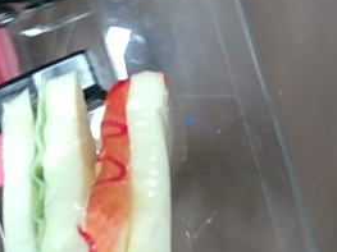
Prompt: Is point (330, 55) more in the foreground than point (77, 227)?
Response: Nope

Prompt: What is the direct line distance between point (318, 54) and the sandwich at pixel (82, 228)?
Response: Approximately 0.327 metres

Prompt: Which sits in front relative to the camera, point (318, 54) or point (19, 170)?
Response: Point (19, 170)

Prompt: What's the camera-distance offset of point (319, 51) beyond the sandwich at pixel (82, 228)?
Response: Approximately 0.282 metres

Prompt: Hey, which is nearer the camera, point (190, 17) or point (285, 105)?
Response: Point (190, 17)

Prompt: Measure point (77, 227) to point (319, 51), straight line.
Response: Approximately 0.328 metres

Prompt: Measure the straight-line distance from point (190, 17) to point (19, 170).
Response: Approximately 0.162 metres

